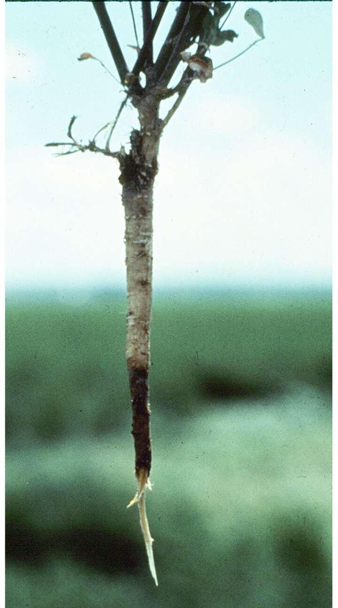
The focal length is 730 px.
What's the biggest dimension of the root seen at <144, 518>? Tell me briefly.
Somewhere around 5.2 cm.
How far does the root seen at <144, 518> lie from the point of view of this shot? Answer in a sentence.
I'd estimate 32.7 cm.
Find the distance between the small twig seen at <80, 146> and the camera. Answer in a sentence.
The camera is 31.1 cm from the small twig seen at <80, 146>.
